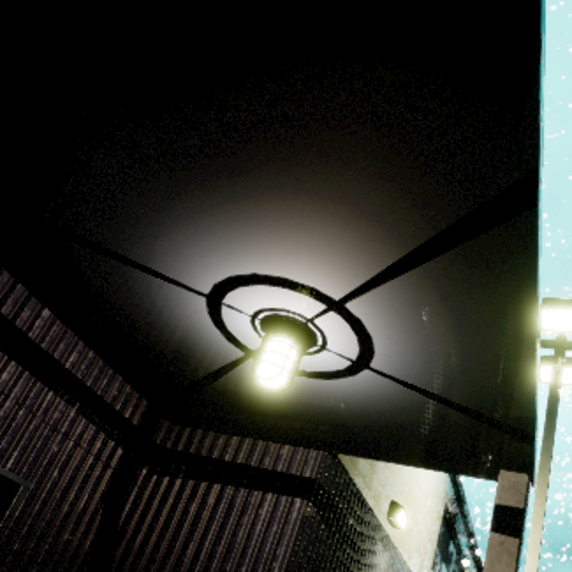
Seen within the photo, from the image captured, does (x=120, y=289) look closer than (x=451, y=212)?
No

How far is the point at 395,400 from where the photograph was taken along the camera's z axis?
168 inches

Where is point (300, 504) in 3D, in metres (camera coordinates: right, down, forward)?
(0.15, 2.17, 5.33)

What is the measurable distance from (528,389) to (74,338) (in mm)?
3959

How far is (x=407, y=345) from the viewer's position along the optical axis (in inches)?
143

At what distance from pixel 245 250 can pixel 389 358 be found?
124 centimetres

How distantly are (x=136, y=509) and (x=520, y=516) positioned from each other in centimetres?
396

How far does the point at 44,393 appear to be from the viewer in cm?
499

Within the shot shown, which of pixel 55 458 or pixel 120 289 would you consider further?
pixel 55 458

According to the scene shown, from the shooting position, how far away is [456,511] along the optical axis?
42.3ft

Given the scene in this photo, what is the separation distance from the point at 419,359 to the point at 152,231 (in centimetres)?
191

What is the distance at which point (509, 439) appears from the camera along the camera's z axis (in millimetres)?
4150

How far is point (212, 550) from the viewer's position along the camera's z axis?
5.32 metres

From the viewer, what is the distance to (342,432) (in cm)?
508

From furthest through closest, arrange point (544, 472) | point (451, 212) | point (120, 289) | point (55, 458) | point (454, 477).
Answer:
point (454, 477) > point (544, 472) > point (55, 458) > point (120, 289) > point (451, 212)

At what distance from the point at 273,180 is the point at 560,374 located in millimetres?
8856

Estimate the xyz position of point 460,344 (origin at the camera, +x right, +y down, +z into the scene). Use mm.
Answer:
(1075, 363, 3432)

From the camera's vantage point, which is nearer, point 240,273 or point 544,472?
point 240,273

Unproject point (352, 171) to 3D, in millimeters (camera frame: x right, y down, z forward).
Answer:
(311, -507, 2691)

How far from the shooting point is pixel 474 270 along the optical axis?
2910mm

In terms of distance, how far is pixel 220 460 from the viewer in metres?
5.99

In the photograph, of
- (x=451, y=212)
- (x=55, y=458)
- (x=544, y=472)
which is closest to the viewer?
(x=451, y=212)

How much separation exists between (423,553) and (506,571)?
6580 millimetres
